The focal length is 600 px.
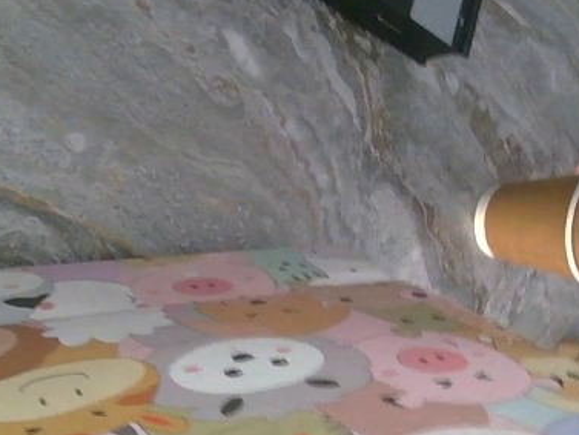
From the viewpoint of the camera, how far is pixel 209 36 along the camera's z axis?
357mm

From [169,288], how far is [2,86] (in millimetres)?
127

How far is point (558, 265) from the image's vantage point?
1.435 feet

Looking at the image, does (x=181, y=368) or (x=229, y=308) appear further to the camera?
(x=229, y=308)

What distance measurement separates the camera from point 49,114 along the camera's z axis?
308 millimetres

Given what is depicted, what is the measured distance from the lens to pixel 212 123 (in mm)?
360

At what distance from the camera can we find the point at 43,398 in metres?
0.18

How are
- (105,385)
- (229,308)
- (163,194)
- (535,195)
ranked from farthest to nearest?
(535,195), (163,194), (229,308), (105,385)

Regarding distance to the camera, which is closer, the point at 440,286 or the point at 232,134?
the point at 232,134

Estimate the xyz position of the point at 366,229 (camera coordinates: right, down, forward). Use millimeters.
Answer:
(55, 9, 433)

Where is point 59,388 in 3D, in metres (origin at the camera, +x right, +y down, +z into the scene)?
(-0.075, 0.055, 0.191)

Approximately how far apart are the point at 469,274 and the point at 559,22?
0.807 ft

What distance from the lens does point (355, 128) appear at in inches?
16.65

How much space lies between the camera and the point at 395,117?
1.459 feet

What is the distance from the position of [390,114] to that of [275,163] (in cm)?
10.6

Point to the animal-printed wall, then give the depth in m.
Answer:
(249, 403), 0.187 m

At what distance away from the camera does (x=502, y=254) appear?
48.8cm

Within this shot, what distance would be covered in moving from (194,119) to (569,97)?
386 mm
